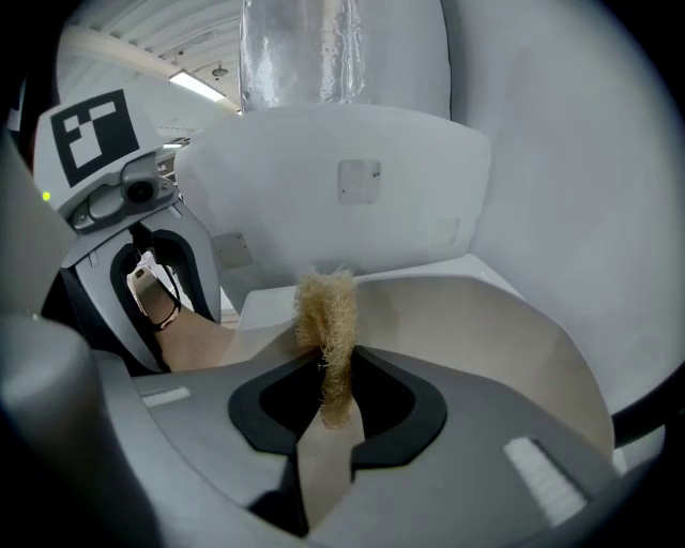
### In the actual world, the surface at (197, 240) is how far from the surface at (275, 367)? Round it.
5in

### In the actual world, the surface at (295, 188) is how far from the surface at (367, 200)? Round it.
4in

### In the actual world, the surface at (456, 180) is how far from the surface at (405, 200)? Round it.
4in

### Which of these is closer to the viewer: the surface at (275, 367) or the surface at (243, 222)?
the surface at (275, 367)

